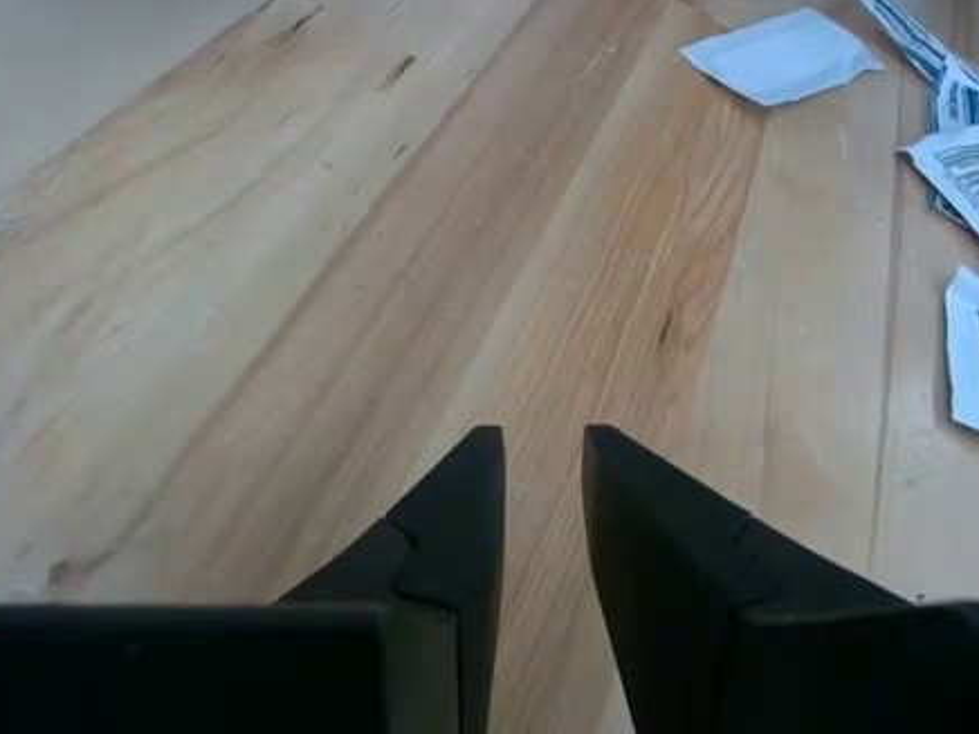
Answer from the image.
Input: After turning the image a quarter turn clockwise, would the small white packet at 793,57 sit below or above the white printed packet at 962,160?
Output: above
Input: Taking x as the pixel column, increasing rightward, which object would argmin over x return: the small white packet at 793,57 or the white printed packet at 962,160?
Output: the small white packet
